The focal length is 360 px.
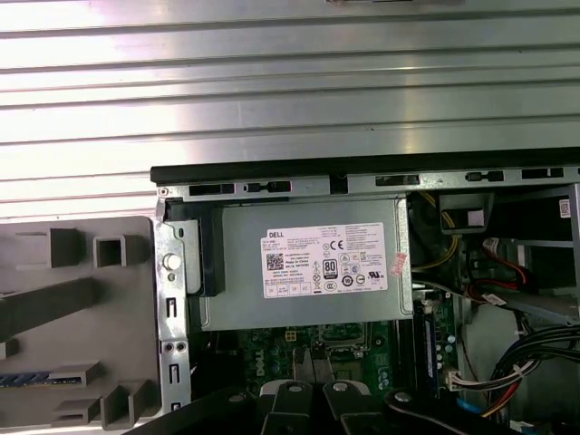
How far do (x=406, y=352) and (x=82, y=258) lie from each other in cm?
34.6

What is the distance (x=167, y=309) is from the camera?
207mm

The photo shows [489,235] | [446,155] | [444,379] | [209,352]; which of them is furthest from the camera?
[444,379]

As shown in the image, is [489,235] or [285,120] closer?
[489,235]

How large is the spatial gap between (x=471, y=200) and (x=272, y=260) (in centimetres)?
13.3

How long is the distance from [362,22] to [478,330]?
0.355 meters

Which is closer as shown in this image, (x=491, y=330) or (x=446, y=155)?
(x=446, y=155)

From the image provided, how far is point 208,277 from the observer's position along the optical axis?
212 mm

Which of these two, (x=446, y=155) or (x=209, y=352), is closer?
(x=446, y=155)

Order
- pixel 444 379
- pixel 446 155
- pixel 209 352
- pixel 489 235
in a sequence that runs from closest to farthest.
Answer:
pixel 446 155, pixel 209 352, pixel 489 235, pixel 444 379

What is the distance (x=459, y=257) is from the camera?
0.371 m

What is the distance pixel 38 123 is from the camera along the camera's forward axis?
1.247 feet

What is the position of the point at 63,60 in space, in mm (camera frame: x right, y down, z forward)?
(-245, -175, 383)

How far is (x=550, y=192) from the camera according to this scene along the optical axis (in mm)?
248

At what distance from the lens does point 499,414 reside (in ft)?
1.023

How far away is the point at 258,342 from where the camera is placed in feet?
1.180

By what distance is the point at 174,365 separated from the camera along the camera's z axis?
0.673 feet

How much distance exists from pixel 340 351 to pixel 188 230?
222 millimetres

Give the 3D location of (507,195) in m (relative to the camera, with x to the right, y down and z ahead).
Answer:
(0.182, -0.022, 0.296)

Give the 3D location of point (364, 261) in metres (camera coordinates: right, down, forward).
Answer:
(0.047, 0.025, 0.224)

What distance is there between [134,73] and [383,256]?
0.332m

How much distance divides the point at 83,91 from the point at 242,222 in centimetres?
28.8

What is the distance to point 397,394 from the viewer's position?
96 mm
